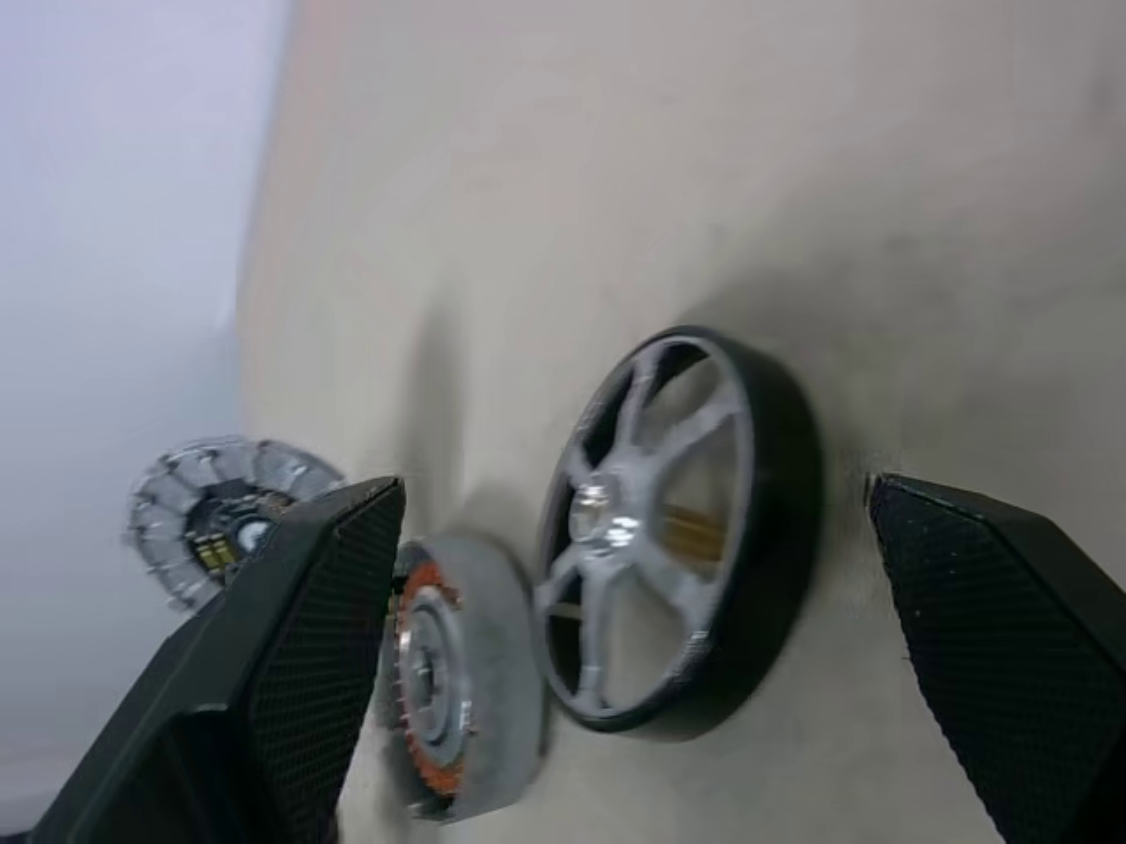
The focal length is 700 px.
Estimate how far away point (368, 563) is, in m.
0.086
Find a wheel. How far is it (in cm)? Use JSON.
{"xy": [741, 549], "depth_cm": 10.5}
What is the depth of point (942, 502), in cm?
8.3
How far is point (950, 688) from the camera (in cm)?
8.1
